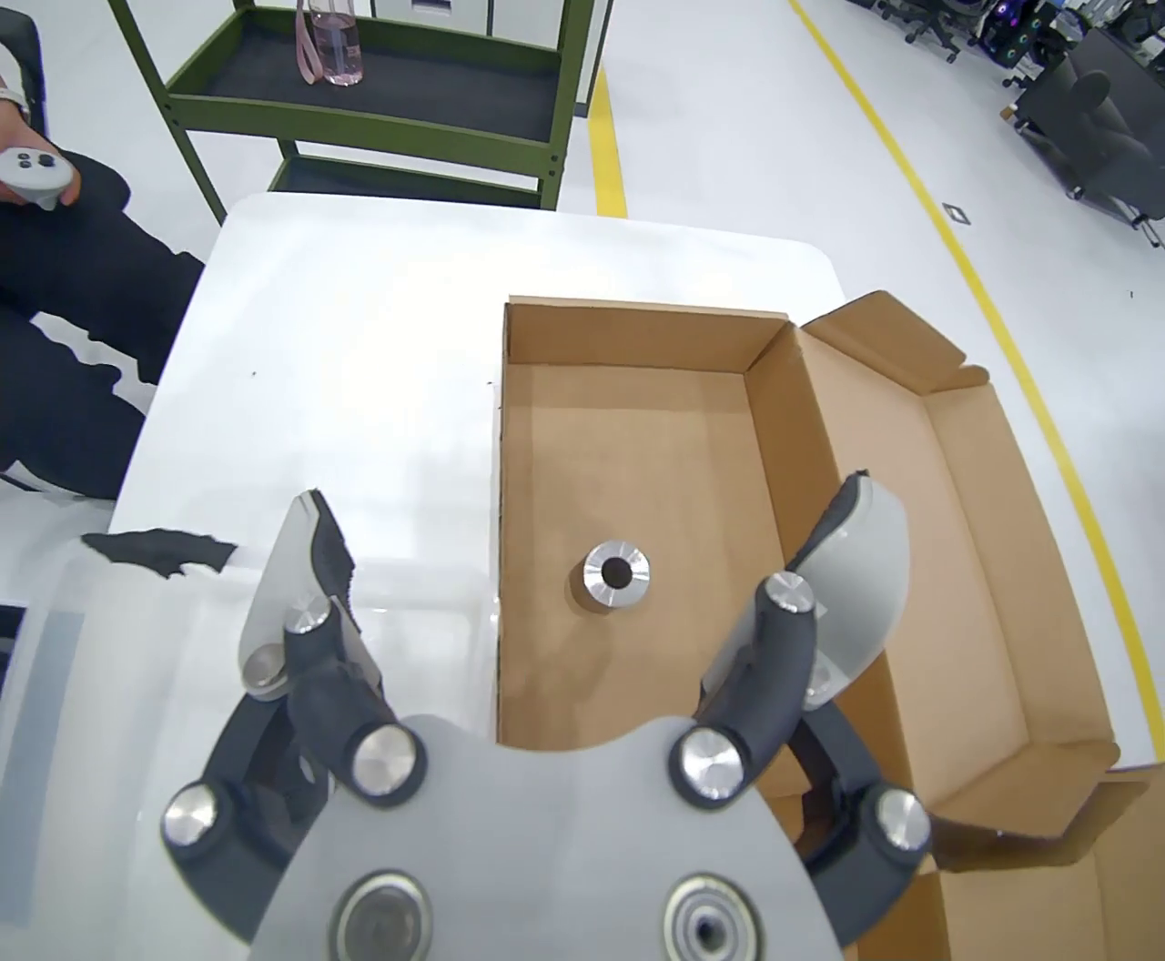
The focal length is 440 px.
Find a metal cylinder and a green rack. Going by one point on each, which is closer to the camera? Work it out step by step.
Metal cylinder: at (616, 571), depth ≈ 24.8 cm
Green rack: at (439, 95), depth ≈ 76.8 cm
Depths: 24.8 < 76.8
Answer: metal cylinder
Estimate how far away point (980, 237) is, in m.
1.564
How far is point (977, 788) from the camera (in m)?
0.218
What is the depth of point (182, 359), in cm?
31.5
